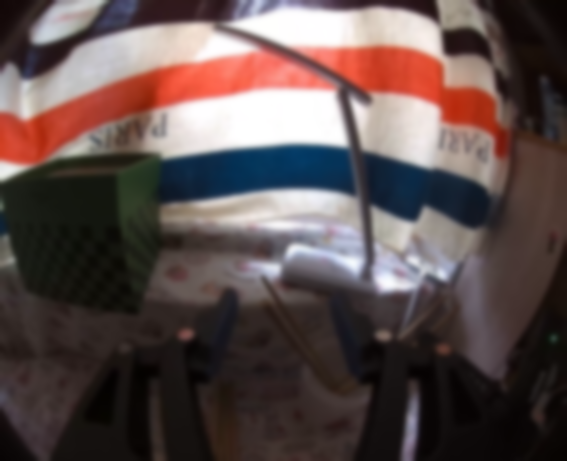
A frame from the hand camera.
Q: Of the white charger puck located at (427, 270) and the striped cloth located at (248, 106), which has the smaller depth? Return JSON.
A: {"estimate": "striped cloth"}
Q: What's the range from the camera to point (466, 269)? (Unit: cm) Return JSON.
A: {"estimate_cm": 31.8}
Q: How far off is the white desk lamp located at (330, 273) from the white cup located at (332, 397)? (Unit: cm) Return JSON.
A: {"estimate_cm": 14.8}
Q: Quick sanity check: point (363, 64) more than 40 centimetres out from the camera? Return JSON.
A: {"estimate": false}
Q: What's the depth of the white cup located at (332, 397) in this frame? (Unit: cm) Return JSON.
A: {"estimate_cm": 17.1}
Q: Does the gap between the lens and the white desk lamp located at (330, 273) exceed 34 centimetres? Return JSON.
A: {"estimate": false}
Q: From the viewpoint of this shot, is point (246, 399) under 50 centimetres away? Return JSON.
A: {"estimate": true}
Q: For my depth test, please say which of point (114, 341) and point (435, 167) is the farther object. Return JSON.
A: {"estimate": "point (435, 167)"}
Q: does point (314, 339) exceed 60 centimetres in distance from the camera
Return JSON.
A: {"estimate": false}
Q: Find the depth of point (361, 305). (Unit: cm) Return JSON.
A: {"estimate_cm": 27.1}
